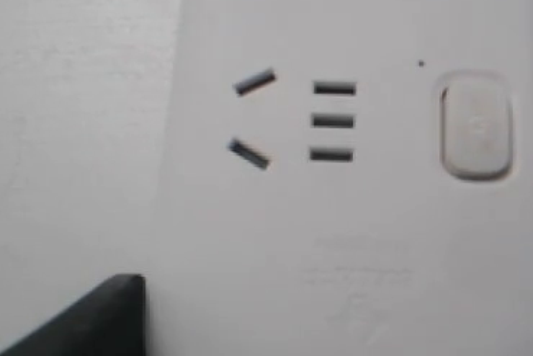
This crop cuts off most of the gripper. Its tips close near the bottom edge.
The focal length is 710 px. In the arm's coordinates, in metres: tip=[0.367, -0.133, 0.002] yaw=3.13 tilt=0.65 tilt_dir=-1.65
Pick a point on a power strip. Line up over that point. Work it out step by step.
Power strip: at (357, 212)
Going straight down, the gripper lands at: (364, 354)
Offset right in the image ≈ -0.001 m
Offset up in the image ≈ 0.022 m
Image right, in the arm's axes = (cos(yaw), sin(yaw)) = (cos(3.13), sin(3.13)) = (-1.000, 0.012)
Image up, in the arm's axes = (-sin(yaw), cos(yaw)) = (-0.012, -1.000)
Move = offset right × image right + offset up × image up = -0.001 × (-1.000, 0.012) + 0.022 × (-0.012, -1.000) = (0.001, -0.022) m
New position = tip + move = (0.367, -0.133) + (0.001, -0.022) = (0.368, -0.155) m
Length of the move = √(0.001² + (-0.022)²) = 0.022 m
Already lined up (within 0.02 m)? 0.022 ≥ 0.02, so no
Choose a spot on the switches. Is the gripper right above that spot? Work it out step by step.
Switches: at (474, 126)
Going straight down, the gripper lands at: (364, 354)
Offset right in the image ≈ 0.019 m
Offset up in the image ≈ 0.037 m
Image right, in the arm's axes = (cos(yaw), sin(yaw)) = (cos(3.13), sin(3.13)) = (-1.000, 0.012)
Image up, in the arm's axes = (-sin(yaw), cos(yaw)) = (-0.012, -1.000)
Move = offset right × image right + offset up × image up = 0.019 × (-1.000, 0.012) + 0.037 × (-0.012, -1.000) = (-0.019, -0.037) m
New position = tip + move = (0.367, -0.133) + (-0.019, -0.037) = (0.348, -0.170) m
Length of the move = √((-0.019)² + (-0.037)²) = 0.042 m
Lined up (within 0.02 m)? 0.042 ≥ 0.02, so no
